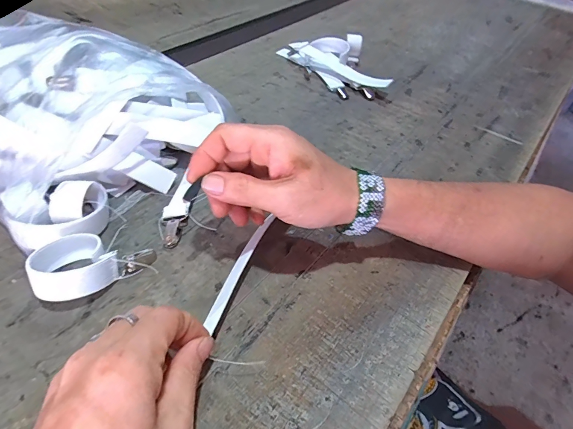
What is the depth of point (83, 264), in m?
0.268
